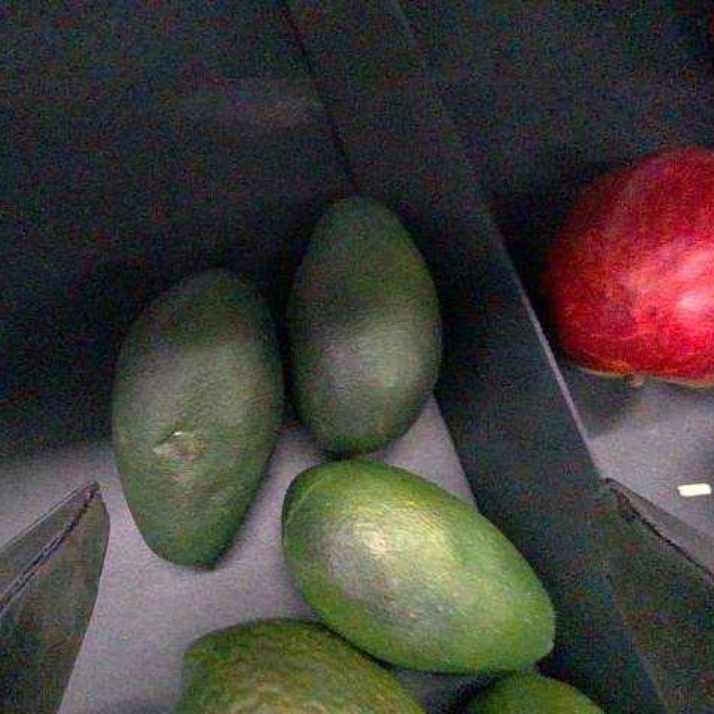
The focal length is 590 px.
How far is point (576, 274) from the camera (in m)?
0.210
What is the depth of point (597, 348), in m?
0.206
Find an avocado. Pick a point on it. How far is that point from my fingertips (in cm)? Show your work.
Where the fingertips would meet: at (335, 497), depth ≈ 10.0 cm
Avocado: at (197, 380), depth ≈ 18.2 cm
Forward = object depth − fingertip depth = 18.2 − 10.0 = 8.2 cm
Right of the fingertips ≈ -3.6 cm
Down from the fingertips ≈ -1.8 cm
Straight-line distance = √(forward² + right² + down²) = √(8.2² + (-3.6)² + (-1.8)²) = 9.1 cm
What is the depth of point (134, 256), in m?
0.254
